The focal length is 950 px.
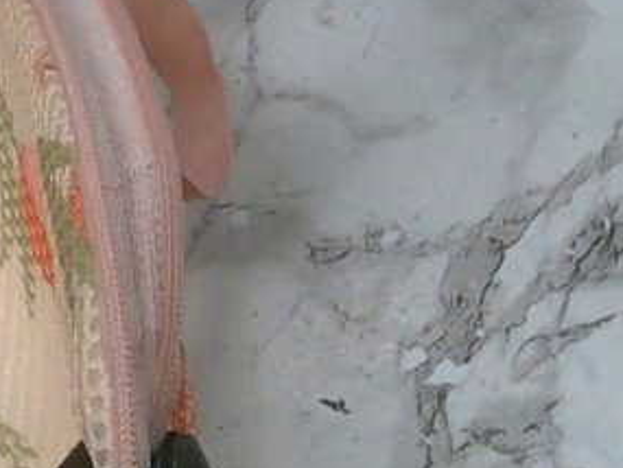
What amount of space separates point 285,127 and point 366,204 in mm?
36

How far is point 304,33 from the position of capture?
1.051 ft

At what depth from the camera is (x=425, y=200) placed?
11.64 inches

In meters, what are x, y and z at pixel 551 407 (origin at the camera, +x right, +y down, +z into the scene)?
(0.065, 0.049, 0.269)

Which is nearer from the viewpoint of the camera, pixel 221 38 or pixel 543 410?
pixel 543 410

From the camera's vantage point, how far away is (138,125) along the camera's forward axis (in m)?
0.141

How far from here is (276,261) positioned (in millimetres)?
287

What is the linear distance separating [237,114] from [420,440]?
11.8 centimetres

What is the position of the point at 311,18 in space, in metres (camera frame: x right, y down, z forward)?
(-0.002, -0.070, 0.323)

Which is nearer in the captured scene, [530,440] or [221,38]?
[530,440]

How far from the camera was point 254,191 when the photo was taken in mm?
297

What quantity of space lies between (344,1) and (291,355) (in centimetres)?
12.3

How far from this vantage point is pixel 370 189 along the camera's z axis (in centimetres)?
29.7

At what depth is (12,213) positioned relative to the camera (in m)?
0.168

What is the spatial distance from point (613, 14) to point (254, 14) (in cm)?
11.3

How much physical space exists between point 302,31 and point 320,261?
8.1cm

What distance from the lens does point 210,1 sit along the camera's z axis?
1.072ft

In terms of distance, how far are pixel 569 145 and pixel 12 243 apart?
0.190 metres

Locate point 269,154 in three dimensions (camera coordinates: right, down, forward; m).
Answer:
(-0.014, -0.024, 0.302)

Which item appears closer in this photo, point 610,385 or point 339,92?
point 610,385

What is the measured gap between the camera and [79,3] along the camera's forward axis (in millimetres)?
150
